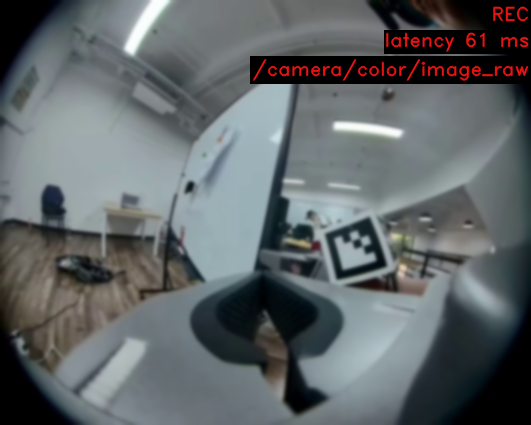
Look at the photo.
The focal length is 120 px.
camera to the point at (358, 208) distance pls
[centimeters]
About 473 centimetres.
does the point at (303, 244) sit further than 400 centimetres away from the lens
No.
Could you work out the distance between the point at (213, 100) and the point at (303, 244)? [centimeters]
About 408 centimetres.
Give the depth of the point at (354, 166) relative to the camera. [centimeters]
About 389 centimetres.
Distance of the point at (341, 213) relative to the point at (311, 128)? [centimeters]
About 381 centimetres.
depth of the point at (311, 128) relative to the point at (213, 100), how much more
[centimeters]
About 50 centimetres.
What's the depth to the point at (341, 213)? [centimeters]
About 496 centimetres.
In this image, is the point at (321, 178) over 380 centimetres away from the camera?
Yes.
